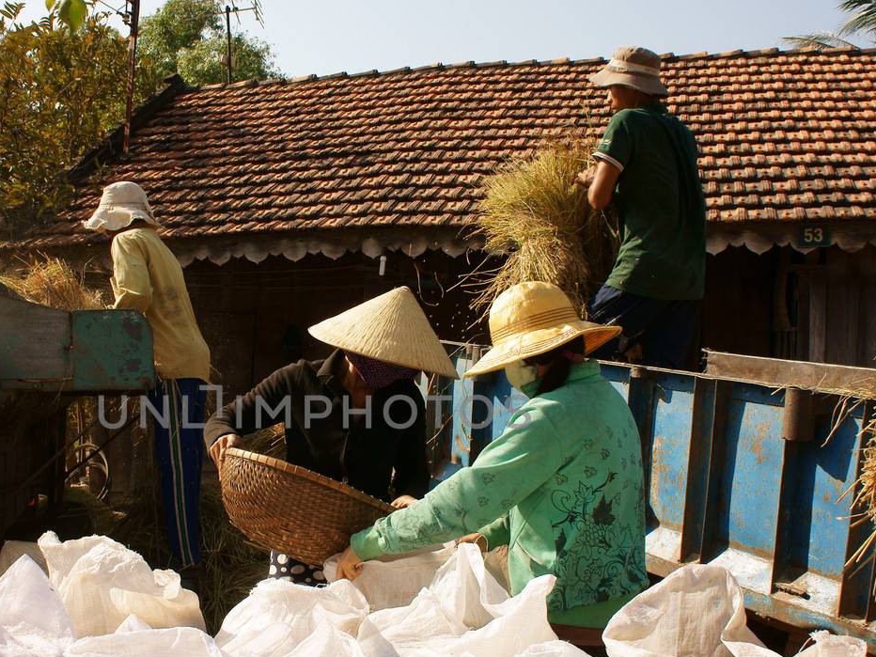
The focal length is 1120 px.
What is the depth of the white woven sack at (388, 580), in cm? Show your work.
Endpoints: (323, 571), (451, 555)
Physical size: about 37.4 cm
Apparent size = sqrt((451 - 323)^2 + (571 - 555)^2) = 129 px
Distance = focal length * physical size / apparent size = 1120 * 37.4 / 129 = 324.7 cm
